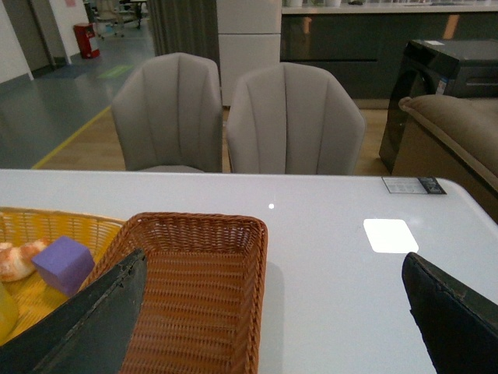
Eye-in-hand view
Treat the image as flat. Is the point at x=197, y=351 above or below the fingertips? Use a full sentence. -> The point at x=197, y=351 appears below the fingertips in the image.
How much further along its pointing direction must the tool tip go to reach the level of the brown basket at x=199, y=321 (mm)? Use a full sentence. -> Along where the gripper points, the separation between its tips and the brown basket at x=199, y=321 is 209 mm.
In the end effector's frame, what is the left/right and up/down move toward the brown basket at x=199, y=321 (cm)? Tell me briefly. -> The gripper should go 7.9 cm left and 30.8 cm down.
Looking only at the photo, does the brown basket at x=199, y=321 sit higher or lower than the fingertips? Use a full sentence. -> In the photo, the brown basket at x=199, y=321 appears lower than the fingertips.
